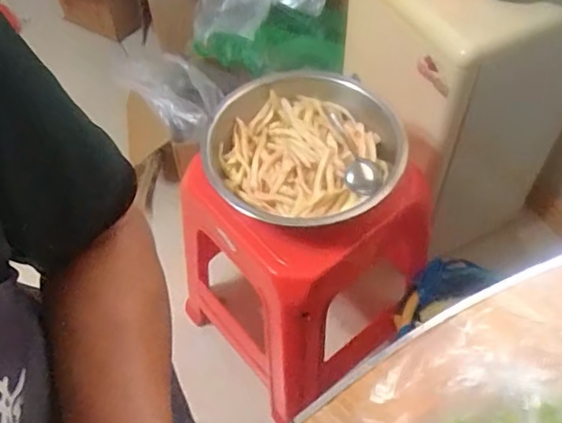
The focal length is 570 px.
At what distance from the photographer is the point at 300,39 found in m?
1.280

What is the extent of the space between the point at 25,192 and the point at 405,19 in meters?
0.758

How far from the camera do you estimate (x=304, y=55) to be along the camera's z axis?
128.9 cm

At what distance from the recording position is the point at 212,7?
127.5cm

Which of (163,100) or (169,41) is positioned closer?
(163,100)

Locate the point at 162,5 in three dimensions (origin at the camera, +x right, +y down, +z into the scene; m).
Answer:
(-0.274, -0.477, 1.324)

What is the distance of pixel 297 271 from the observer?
0.771m

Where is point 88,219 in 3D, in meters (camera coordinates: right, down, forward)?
(-0.134, 0.006, 0.399)

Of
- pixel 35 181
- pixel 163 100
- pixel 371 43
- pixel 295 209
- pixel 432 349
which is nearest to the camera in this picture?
pixel 432 349

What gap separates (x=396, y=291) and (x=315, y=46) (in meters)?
0.561

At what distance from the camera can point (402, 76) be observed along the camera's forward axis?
1.109 meters

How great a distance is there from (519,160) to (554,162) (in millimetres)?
79

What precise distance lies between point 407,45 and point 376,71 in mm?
138

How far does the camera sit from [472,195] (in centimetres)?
153.0

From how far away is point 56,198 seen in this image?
392mm

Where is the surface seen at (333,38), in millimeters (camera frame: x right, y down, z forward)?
(114, -375, 1239)

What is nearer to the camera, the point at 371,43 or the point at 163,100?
the point at 371,43

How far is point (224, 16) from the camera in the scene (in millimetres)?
1370

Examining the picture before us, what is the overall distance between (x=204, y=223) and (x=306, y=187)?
6.41 inches

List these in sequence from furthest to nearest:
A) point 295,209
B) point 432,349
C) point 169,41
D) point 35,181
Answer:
point 169,41 → point 295,209 → point 35,181 → point 432,349

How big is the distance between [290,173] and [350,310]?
45.8 cm

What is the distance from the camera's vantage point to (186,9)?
1.320m

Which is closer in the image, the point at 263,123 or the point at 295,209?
the point at 295,209
